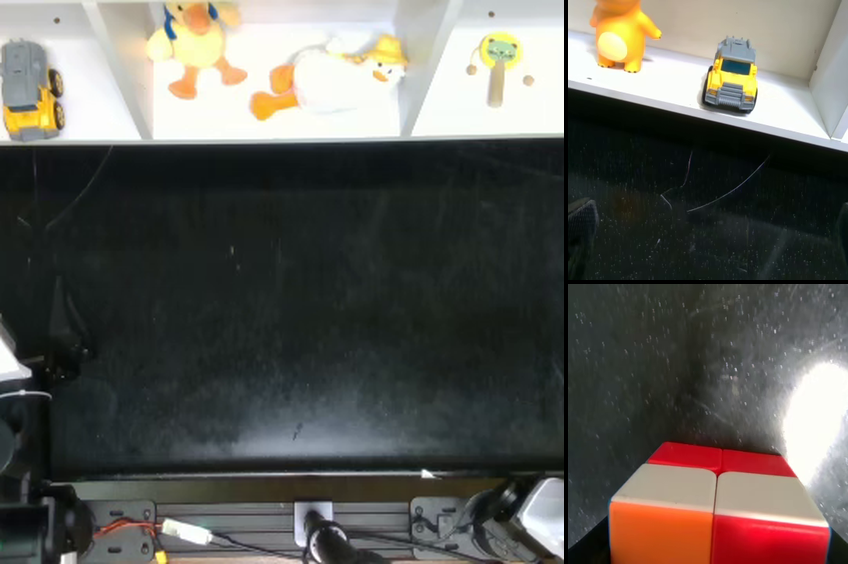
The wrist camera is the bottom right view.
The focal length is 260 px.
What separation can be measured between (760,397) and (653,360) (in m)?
0.05

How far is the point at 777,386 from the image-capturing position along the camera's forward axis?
0.10 m

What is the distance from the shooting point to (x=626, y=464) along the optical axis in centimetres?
11.3

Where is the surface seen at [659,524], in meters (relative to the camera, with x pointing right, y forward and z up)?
(-0.012, 0.062, -0.025)

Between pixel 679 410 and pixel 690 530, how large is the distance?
0.06 metres

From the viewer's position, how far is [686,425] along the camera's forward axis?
4.27 inches

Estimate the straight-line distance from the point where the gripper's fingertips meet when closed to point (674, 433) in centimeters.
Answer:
3.0

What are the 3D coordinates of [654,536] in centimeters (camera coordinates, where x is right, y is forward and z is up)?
(-1.3, 6.2, -2.8)

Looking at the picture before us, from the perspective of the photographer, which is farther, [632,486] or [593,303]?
[593,303]

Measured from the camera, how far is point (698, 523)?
0.06 meters

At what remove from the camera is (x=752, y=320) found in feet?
0.32

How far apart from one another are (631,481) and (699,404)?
4.6 centimetres

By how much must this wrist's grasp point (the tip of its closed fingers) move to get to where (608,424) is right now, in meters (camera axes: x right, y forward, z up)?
(-0.039, 0.012, 0.031)

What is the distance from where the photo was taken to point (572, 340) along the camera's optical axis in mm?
105

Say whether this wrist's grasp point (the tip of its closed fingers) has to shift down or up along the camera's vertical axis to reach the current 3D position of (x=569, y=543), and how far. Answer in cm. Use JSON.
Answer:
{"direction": "down", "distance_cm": 2.9}

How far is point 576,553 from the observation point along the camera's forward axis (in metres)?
0.06

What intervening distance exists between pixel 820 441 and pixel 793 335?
4.3cm

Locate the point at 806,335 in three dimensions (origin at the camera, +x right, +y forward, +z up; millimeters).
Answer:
(37, 98, 34)

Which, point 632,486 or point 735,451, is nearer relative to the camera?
point 632,486

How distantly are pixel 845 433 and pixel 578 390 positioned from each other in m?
0.11

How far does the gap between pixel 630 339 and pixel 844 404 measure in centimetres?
8.9

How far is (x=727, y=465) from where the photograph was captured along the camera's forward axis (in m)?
0.09

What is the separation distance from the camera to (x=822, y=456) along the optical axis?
0.11 metres

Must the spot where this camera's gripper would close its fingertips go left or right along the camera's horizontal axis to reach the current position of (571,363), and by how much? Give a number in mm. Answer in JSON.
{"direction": "left", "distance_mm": 53}

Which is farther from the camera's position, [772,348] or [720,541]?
[772,348]
